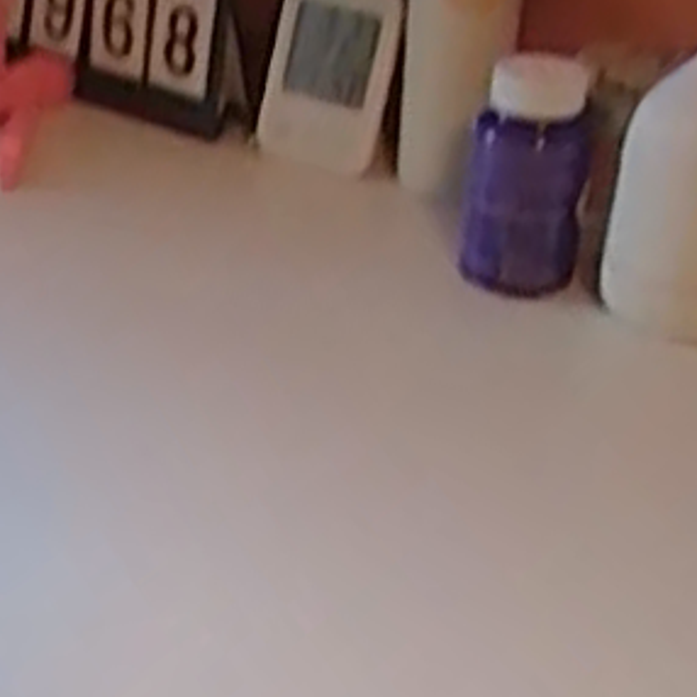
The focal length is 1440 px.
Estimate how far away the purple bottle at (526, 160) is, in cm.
82.6
